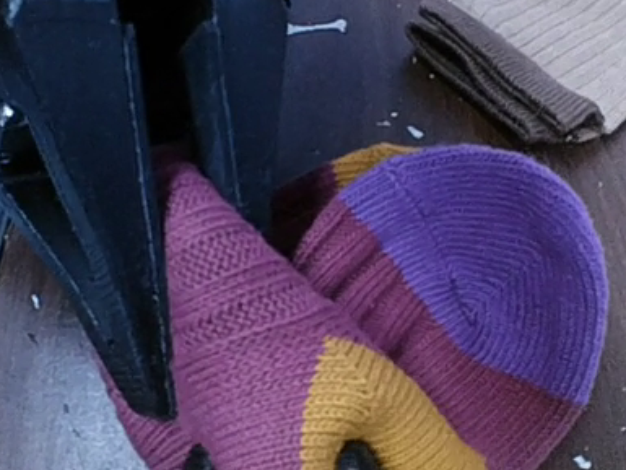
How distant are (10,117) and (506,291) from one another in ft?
0.357

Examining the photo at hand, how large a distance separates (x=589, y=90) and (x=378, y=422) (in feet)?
0.493

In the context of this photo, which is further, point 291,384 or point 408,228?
point 408,228

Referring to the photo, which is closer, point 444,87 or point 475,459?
point 475,459

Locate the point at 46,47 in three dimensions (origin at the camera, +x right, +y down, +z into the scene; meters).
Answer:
(-0.040, -0.028, 0.073)

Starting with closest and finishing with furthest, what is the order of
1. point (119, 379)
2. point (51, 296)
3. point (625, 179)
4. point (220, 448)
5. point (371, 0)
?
1. point (220, 448)
2. point (119, 379)
3. point (51, 296)
4. point (625, 179)
5. point (371, 0)

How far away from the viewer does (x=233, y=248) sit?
0.092 meters

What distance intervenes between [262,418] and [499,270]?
6.4 cm

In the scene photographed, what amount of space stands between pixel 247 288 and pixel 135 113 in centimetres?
3.4

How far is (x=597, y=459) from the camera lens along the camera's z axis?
0.389 ft

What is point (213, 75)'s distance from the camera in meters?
0.099

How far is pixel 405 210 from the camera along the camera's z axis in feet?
0.387

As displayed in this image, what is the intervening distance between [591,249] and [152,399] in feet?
0.287

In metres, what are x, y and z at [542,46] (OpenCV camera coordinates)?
(0.085, -0.067, 0.183)

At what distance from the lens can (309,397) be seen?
0.081m

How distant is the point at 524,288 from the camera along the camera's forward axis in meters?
0.114

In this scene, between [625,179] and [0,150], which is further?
[625,179]

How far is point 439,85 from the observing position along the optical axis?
0.184 m

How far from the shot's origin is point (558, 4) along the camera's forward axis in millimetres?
195

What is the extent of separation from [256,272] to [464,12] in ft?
0.493

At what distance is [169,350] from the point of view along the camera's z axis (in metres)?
0.092

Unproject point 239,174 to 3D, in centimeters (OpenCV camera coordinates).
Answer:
(-1.4, -1.1, 10.2)

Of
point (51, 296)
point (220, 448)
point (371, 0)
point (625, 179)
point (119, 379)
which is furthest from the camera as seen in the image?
point (371, 0)
